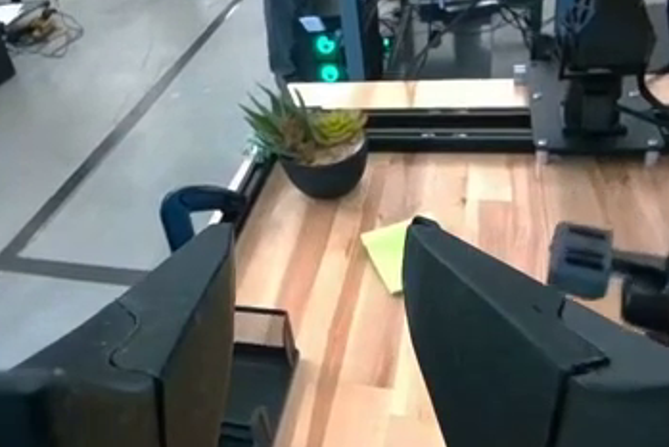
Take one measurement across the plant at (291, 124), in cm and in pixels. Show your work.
Real size ≈ 13.1 cm
Edge pixels: (243, 110), (356, 145)
Apparent size = √((356 − 243)² + (145 − 110)²) = 118 px
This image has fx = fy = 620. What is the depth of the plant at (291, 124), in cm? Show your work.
Depth = focal length × real size ÷ apparent size = 620 × 13.1 ÷ 118 = 68.8 cm
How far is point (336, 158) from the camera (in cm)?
65.5
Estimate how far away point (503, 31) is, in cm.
276.7
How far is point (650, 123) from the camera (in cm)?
65.5
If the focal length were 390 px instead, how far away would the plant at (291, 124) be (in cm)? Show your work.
Depth = focal length × real size ÷ apparent size = 390 × 13.1 ÷ 118 = 43.3 cm
